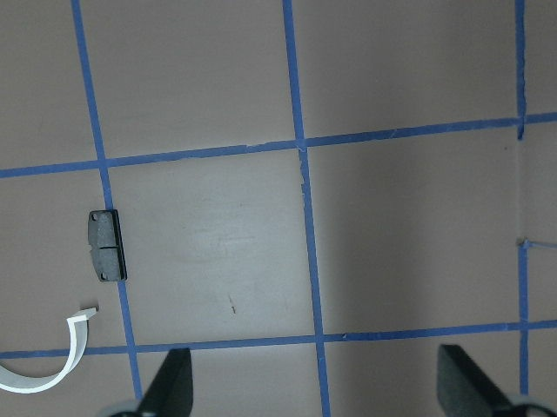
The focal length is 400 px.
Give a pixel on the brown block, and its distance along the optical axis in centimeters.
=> I can't spot any brown block.
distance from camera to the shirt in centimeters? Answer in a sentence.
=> This photo doesn't show any shirt.
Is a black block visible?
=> Yes
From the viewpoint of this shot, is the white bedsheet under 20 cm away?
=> I can't find the white bedsheet in this picture.
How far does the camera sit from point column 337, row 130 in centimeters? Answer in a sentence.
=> In this image, the depth of point column 337, row 130 is roughly 46 cm.
